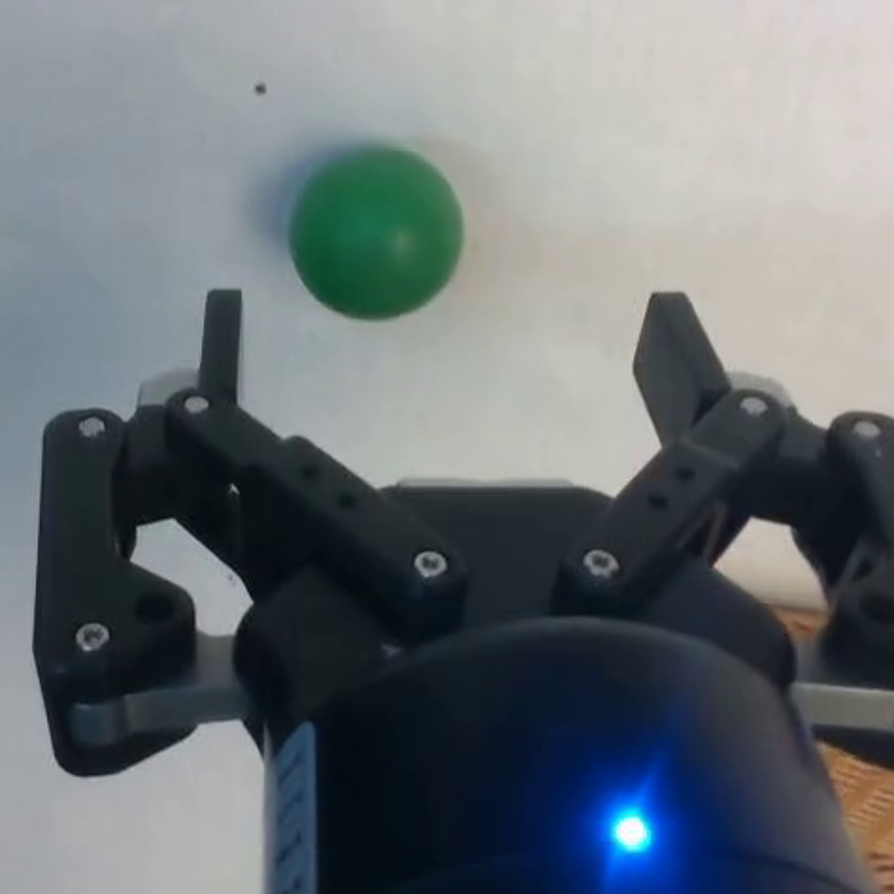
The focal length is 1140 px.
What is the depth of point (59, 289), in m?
0.34
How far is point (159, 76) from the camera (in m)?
0.29
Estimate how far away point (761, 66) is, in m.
0.29
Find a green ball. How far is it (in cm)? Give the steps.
Position in the image: (378, 217)
Opposite edges: (299, 272), (454, 195)
Apparent size = sqrt((454 - 299)**2 + (272 - 195)**2) = 173 px
True size ~ 4.4 cm
Distance = focal length * true size / apparent size = 1140 * 4.4 / 173 = 29.0 cm
